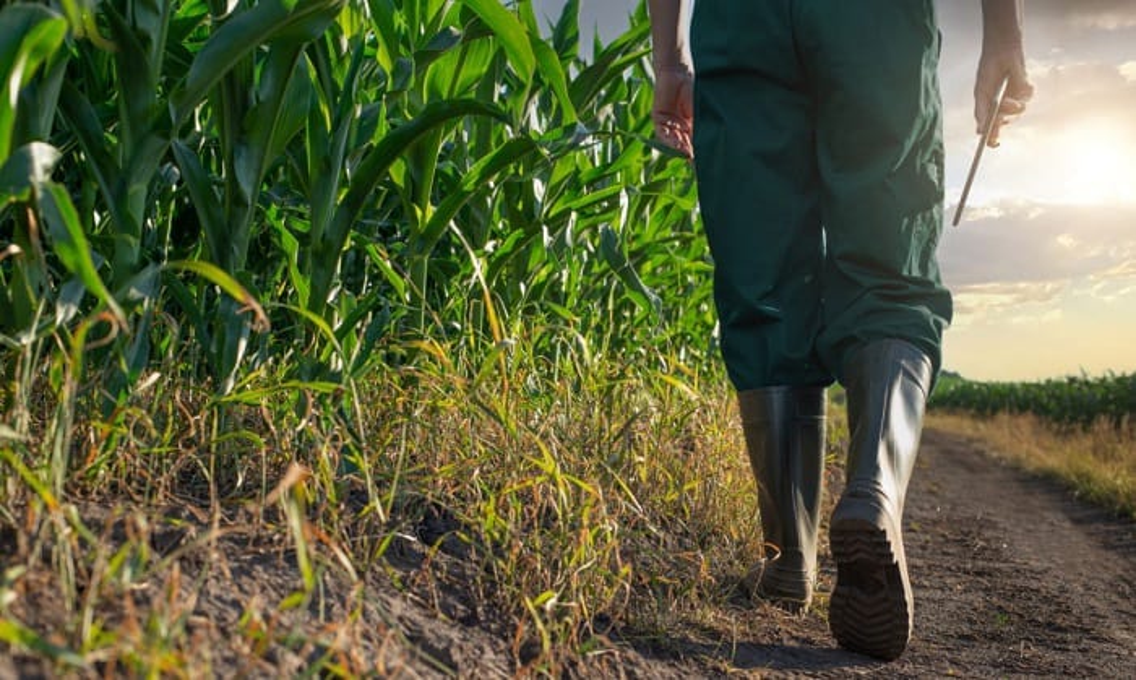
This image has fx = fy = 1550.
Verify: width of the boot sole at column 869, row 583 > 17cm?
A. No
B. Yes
A. No
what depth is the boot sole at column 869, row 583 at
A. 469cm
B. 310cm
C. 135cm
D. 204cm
D. 204cm
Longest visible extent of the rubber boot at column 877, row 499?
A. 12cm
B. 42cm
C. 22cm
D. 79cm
B. 42cm
